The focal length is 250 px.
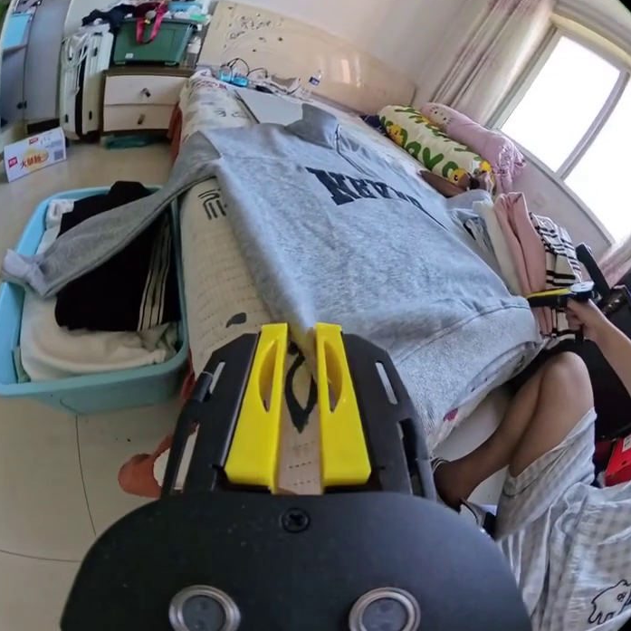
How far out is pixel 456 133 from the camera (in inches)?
53.70

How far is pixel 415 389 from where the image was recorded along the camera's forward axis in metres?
0.211

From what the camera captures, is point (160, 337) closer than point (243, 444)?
No

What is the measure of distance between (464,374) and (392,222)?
11.09 inches

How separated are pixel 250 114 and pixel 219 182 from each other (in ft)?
1.925

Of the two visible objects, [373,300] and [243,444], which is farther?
[373,300]

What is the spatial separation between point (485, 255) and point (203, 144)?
744mm

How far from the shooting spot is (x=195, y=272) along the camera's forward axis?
26.1cm

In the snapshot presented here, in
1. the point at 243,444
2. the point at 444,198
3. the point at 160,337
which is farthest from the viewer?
the point at 444,198

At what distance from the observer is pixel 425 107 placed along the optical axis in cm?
154.1

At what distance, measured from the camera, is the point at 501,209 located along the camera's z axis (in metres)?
0.595

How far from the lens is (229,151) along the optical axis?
1.300ft

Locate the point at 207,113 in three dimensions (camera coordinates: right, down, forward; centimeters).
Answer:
(-32.4, -62.9, 59.4)

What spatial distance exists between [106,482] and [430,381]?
26.82 inches

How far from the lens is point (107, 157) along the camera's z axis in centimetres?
104.2

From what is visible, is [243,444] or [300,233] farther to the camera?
[300,233]

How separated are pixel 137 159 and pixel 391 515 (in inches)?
71.10

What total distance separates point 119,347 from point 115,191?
1.396ft

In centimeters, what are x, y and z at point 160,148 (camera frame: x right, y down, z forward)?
(-98.8, -109.7, 124.4)

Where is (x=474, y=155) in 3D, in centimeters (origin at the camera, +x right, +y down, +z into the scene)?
(102.4, -101.4, 124.5)

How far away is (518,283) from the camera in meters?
0.553

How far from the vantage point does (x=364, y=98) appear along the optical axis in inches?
74.25

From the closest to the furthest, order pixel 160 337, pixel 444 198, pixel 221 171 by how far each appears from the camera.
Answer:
pixel 221 171 → pixel 160 337 → pixel 444 198
